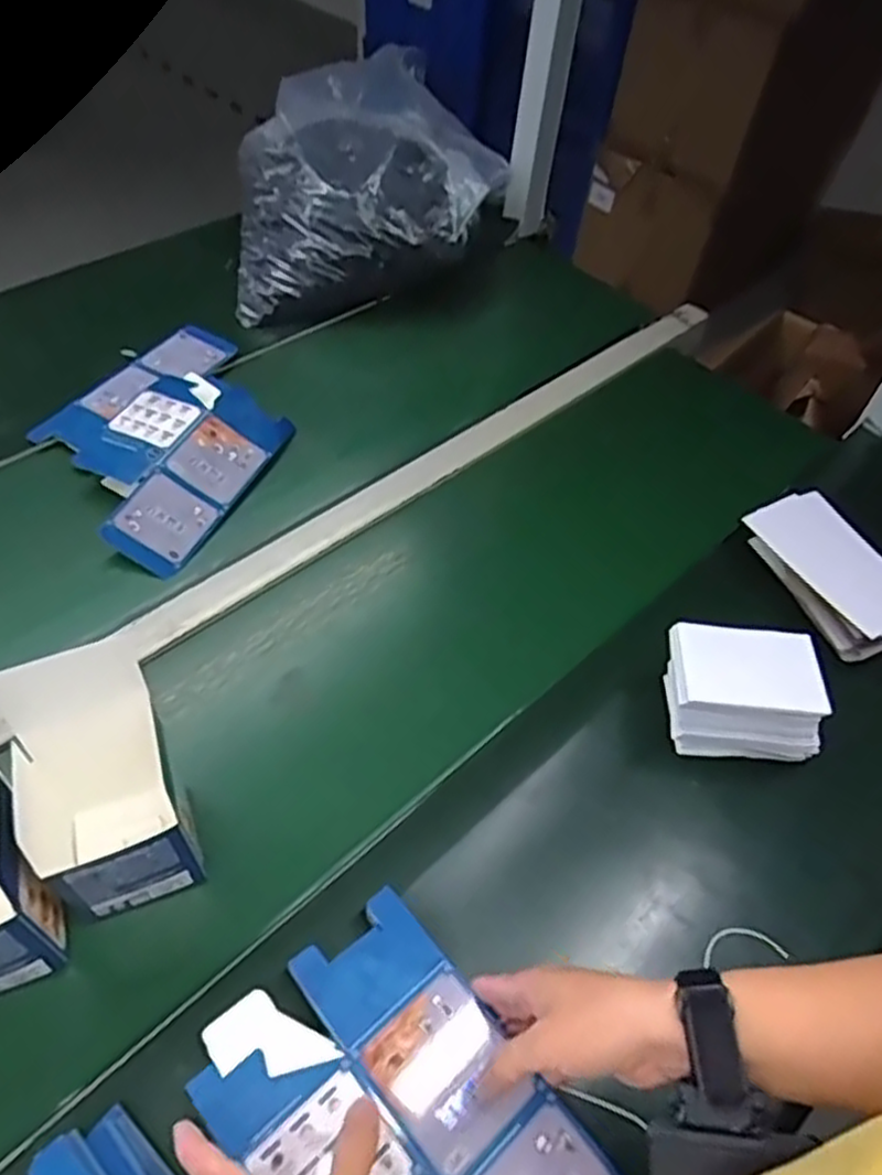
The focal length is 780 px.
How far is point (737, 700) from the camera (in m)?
0.608
